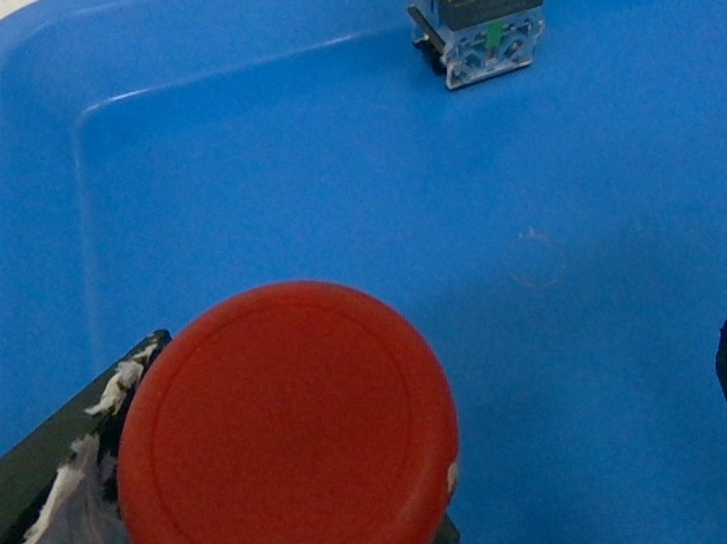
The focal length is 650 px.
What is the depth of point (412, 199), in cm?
18.5
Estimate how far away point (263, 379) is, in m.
0.073
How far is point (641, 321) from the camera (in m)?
0.159
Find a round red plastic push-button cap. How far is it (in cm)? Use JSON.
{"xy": [290, 446], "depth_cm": 6.8}
